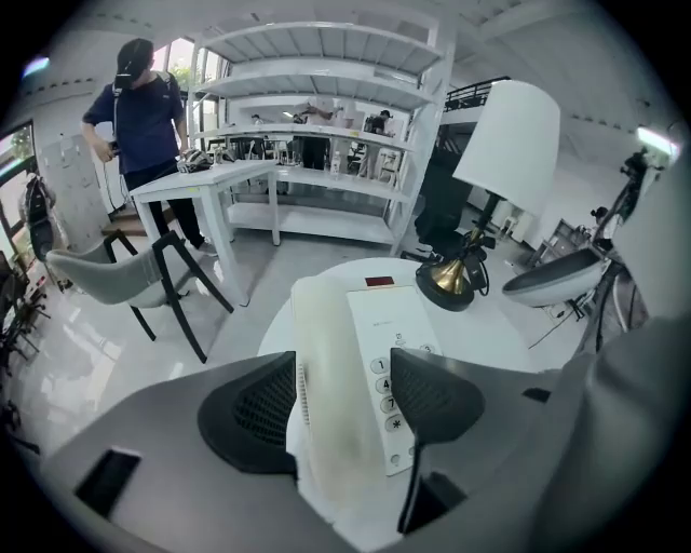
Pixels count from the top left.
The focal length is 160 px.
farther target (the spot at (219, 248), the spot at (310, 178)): spot at (310, 178)
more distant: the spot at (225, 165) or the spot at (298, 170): spot at (298, 170)
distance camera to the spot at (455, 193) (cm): 116.6
